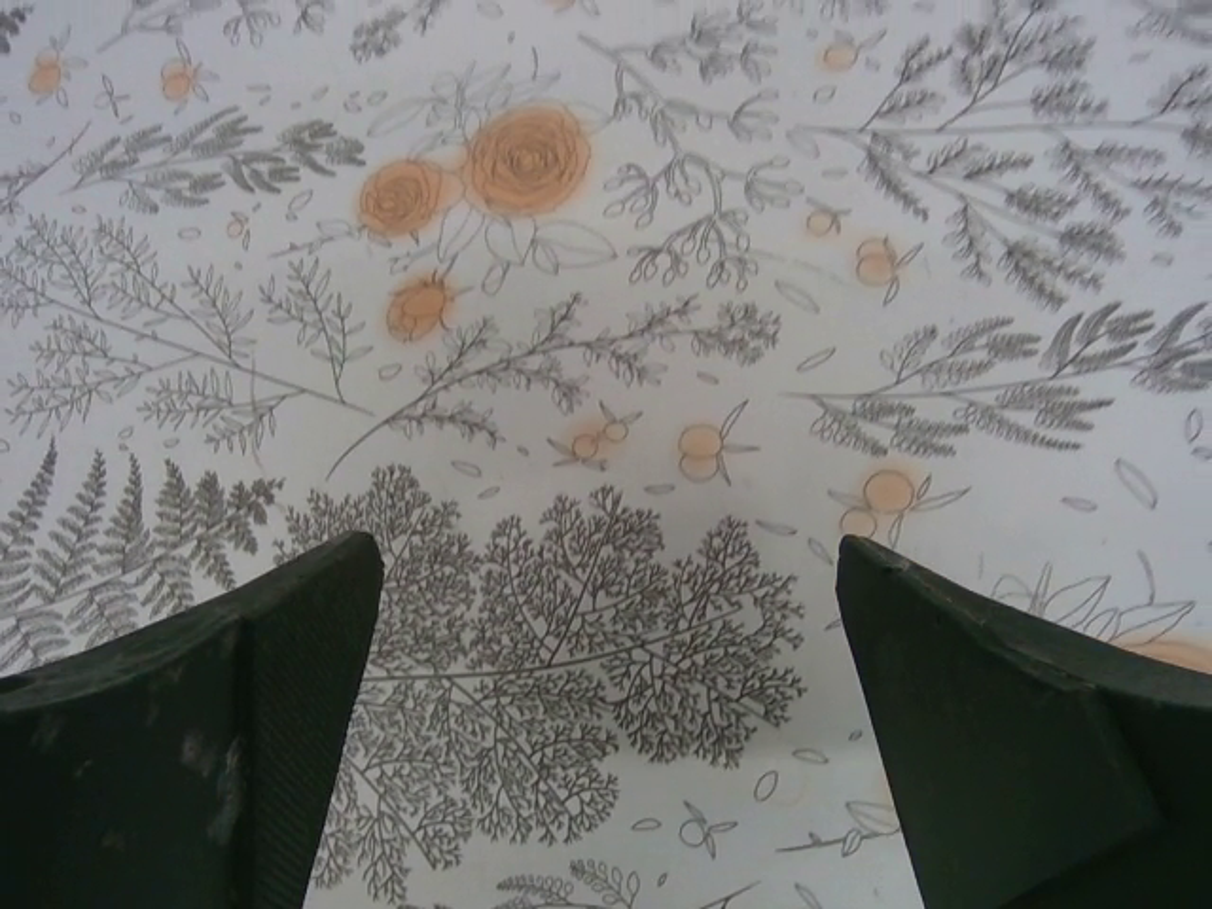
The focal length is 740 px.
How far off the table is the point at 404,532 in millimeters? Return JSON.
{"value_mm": 0}
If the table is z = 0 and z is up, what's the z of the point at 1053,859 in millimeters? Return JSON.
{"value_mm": 93}
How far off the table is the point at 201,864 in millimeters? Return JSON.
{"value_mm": 104}
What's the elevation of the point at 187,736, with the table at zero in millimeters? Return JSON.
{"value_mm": 112}
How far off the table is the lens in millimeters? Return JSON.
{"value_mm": 189}
